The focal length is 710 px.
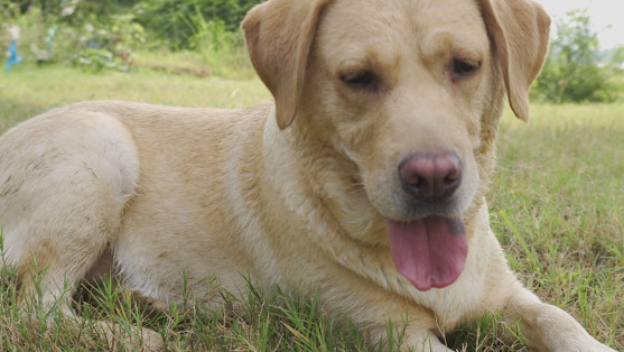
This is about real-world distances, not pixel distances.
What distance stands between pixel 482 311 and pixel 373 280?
41cm

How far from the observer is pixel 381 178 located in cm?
209

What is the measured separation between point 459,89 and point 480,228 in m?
0.60

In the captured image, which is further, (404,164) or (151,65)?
(151,65)

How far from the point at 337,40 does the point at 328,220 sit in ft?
2.04

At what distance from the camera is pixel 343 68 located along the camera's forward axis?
2253 millimetres

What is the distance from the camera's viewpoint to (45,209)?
2.90m

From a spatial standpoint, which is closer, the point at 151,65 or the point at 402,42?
the point at 402,42

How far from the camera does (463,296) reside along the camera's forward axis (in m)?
2.42

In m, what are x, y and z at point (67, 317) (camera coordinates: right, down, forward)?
(-0.84, 0.49, 2.49)

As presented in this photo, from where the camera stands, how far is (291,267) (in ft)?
8.59

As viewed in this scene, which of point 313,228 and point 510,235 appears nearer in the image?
point 313,228

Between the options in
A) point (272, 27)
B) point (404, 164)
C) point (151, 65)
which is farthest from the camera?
point (151, 65)

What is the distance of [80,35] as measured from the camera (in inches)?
475

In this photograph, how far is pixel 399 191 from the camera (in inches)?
81.1

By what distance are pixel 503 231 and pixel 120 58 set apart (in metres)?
9.57

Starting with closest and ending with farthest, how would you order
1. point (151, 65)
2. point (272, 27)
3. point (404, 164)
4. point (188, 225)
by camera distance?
point (404, 164) < point (272, 27) < point (188, 225) < point (151, 65)

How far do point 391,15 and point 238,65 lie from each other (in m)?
9.96

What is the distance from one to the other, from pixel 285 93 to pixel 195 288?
99 cm

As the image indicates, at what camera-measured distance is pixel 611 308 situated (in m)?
2.52

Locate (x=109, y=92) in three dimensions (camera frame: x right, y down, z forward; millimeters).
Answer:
(-2315, -955, 8363)

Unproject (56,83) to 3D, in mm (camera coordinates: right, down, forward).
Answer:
(-3137, -1136, 9038)

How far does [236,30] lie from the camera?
1417cm
